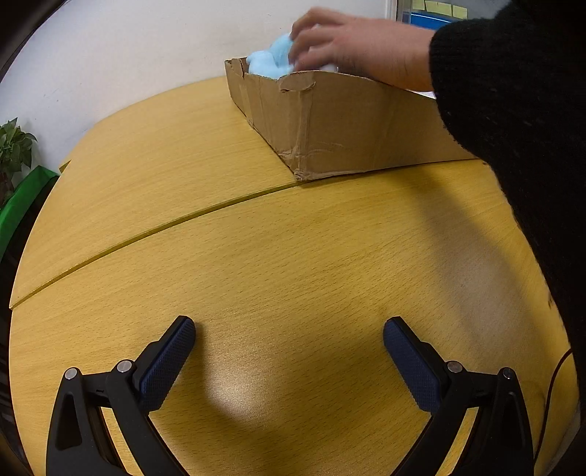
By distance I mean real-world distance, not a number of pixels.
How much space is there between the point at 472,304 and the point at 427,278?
0.044 meters

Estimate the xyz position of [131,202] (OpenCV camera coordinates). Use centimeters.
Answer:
(-15.2, -4.8, 17.3)

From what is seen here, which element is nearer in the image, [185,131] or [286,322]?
[286,322]

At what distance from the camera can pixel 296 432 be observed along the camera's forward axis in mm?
83

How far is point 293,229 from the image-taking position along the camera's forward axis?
0.509 feet

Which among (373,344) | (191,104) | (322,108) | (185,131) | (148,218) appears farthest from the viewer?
(191,104)

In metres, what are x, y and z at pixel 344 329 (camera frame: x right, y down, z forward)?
(0.030, 0.042, 0.115)

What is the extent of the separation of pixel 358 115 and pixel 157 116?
1.358 feet

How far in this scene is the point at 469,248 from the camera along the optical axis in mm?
150

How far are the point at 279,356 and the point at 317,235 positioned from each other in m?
0.083

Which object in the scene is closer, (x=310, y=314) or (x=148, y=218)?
(x=310, y=314)

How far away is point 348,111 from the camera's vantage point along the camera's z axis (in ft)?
0.452

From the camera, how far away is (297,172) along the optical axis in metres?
0.176

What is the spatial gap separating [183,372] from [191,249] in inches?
3.19

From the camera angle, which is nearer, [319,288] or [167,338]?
[167,338]

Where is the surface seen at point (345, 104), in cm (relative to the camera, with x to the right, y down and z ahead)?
(3.9, -10.5, 13.1)

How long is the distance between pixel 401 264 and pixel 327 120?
4.47 inches

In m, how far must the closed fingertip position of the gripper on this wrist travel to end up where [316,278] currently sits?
0.025

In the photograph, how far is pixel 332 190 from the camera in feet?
0.593

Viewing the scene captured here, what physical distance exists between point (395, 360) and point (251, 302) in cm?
8.4

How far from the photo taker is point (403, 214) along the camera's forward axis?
167mm

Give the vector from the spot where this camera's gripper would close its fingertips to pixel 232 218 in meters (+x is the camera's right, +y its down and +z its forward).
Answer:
(-0.042, -0.059, 0.029)

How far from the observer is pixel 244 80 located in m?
0.205

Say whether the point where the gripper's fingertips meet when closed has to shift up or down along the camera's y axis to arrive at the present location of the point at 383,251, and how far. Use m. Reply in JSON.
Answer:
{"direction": "up", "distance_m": 0.035}

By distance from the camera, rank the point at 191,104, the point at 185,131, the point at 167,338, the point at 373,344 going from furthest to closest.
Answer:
the point at 191,104 > the point at 185,131 > the point at 373,344 > the point at 167,338

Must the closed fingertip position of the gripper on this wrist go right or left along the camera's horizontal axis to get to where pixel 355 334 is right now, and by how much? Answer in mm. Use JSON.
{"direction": "right", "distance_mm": 36}

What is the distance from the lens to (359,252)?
145 mm
